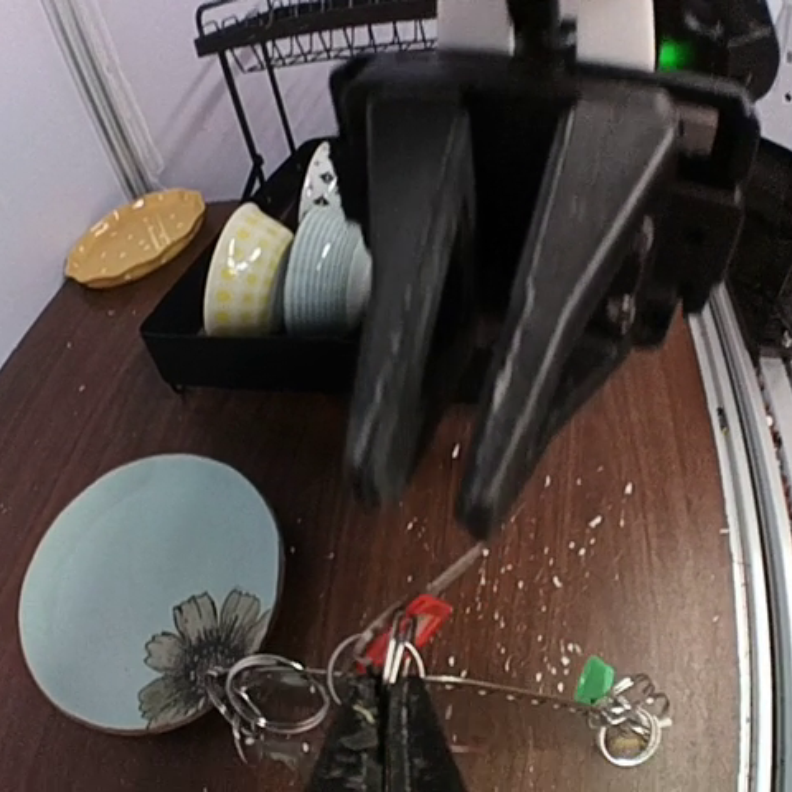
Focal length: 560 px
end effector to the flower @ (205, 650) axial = 143 millimeters.
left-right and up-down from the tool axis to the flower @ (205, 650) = Left 107 millimeters, down 163 millimeters.
